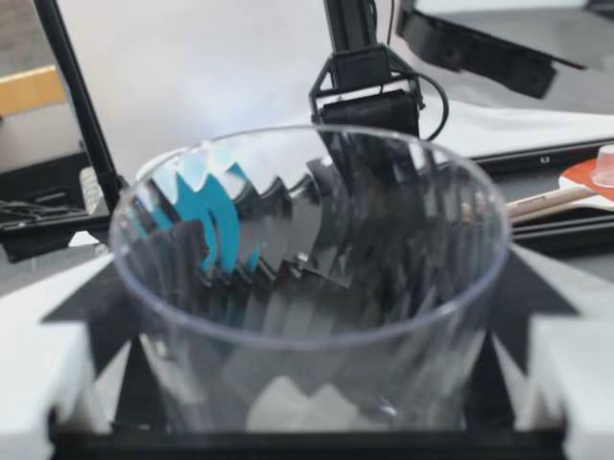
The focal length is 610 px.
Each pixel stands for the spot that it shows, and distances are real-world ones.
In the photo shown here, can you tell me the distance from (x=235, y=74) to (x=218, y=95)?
0.038 meters

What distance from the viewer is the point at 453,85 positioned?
893 mm

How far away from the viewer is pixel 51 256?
73.4cm

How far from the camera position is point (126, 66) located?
803mm

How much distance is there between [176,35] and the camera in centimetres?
80.7

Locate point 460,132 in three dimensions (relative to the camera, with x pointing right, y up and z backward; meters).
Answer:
(0.220, 0.151, -0.866)

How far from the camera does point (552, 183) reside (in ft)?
2.275

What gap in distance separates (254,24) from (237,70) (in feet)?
0.215

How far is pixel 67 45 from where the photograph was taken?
663mm

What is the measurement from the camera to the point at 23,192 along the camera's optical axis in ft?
6.706

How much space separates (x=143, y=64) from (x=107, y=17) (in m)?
0.071

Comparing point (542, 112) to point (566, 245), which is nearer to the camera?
point (566, 245)

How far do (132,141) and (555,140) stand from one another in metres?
0.566

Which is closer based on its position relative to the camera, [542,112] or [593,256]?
[593,256]

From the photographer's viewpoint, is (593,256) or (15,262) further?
(15,262)

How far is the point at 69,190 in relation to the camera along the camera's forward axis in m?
2.062

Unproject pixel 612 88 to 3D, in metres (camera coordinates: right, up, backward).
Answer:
(0.405, 0.198, -0.802)

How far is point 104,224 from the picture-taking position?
30.41 inches

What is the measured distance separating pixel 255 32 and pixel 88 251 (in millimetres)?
364

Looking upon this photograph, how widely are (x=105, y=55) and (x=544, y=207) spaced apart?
0.567m

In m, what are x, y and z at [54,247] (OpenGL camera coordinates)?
(-0.308, -0.011, -0.751)
